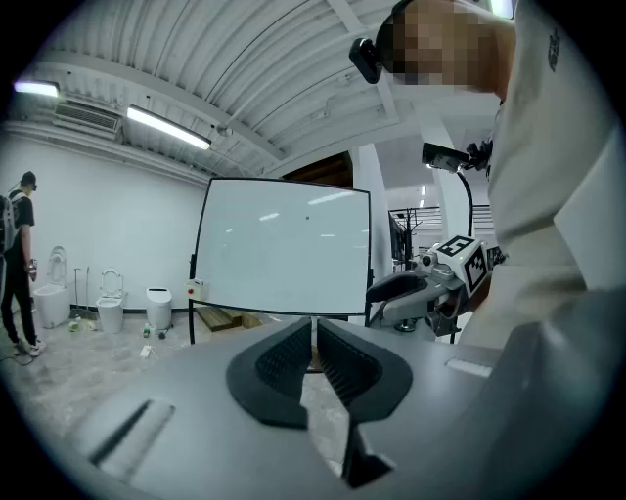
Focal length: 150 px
| distant one of the spot at (x=435, y=271), the spot at (x=231, y=120) | spot at (x=231, y=120) |
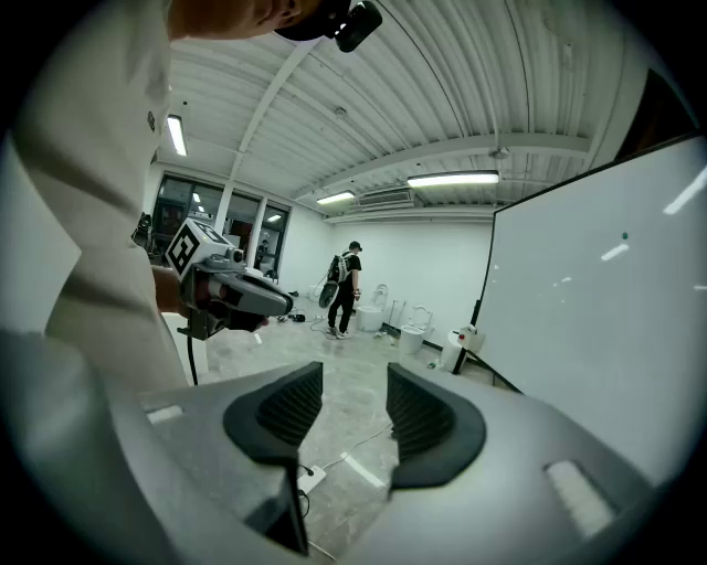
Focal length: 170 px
| distant one of the spot at (x=424, y=238), the spot at (x=372, y=296) | spot at (x=372, y=296) |
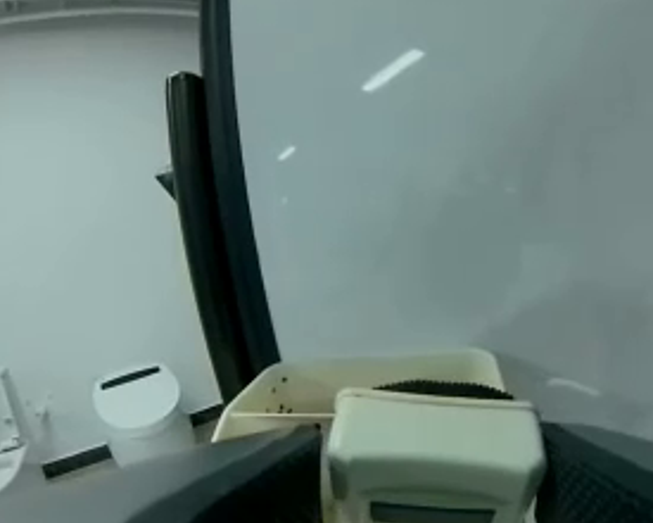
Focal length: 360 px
| distant one of the spot at (x=347, y=341), the spot at (x=165, y=53) | spot at (x=165, y=53) |
